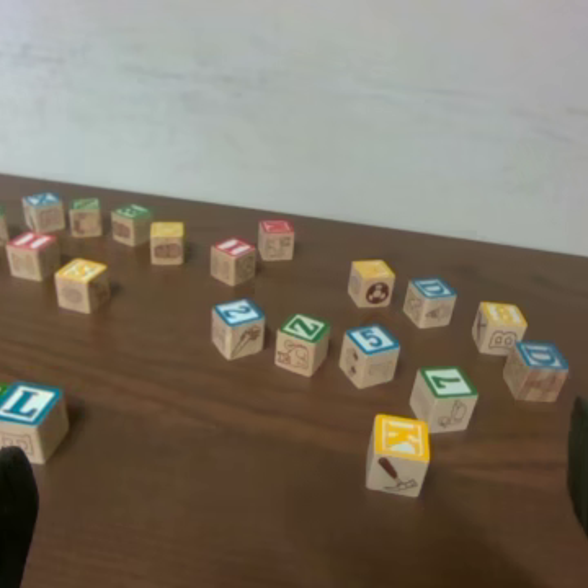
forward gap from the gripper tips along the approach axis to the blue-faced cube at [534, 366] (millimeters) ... 238
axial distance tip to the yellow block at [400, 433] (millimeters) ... 167
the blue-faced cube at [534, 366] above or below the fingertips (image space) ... above
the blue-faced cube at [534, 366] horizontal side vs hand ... right
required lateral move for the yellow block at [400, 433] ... right
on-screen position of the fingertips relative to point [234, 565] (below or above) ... above
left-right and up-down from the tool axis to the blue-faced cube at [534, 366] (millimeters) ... right by 167; down by 126
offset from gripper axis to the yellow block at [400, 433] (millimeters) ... right by 62; down by 126
